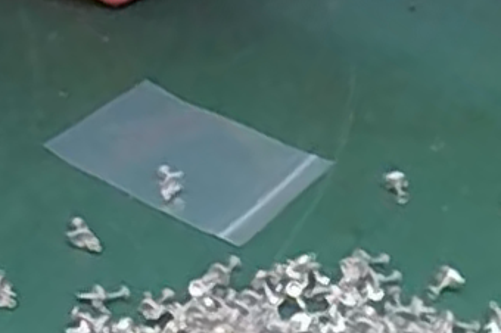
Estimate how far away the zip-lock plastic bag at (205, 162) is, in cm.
46.3
